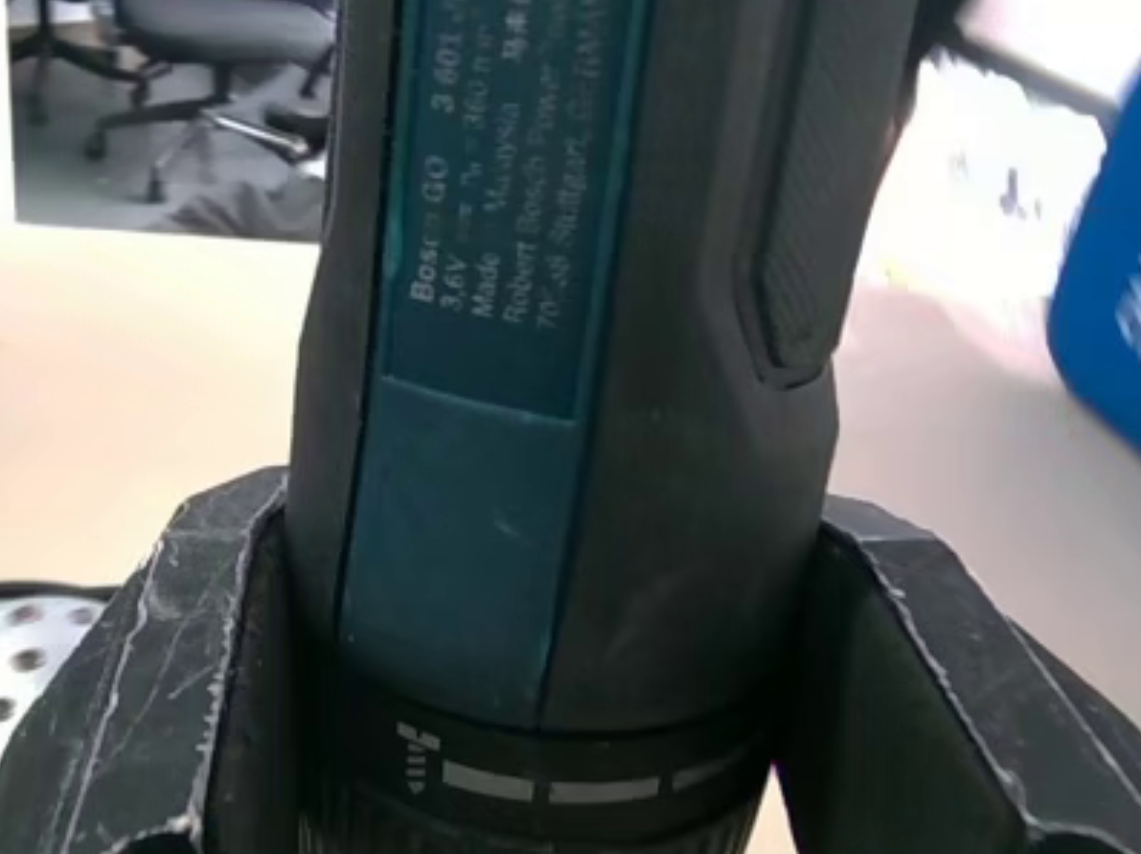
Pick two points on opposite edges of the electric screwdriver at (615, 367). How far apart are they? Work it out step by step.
True size ≈ 3.2 cm
Edge pixels: (305, 337), (831, 388)
Apparent size = √((831 - 305)² + (388 - 337)²) = 528 px
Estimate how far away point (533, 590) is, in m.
0.067
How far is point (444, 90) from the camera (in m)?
0.061
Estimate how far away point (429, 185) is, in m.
0.063
